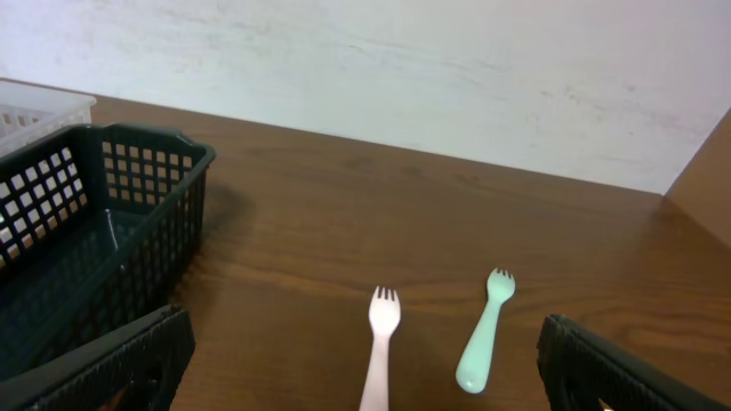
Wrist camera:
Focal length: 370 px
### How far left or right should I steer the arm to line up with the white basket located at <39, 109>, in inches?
12.6 inches left

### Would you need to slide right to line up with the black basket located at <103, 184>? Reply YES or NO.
NO

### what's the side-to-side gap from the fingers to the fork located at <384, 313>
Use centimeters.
1.7 centimeters right

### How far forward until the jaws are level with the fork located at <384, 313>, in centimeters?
17.0 centimeters

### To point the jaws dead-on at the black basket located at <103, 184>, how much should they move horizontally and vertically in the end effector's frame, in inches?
9.6 inches left; 2.1 inches down

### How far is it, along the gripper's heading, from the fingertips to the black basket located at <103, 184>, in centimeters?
24.6 centimeters

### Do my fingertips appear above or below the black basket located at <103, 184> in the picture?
below

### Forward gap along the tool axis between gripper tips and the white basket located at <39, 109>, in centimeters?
29.4 centimeters

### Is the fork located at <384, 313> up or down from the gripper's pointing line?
down

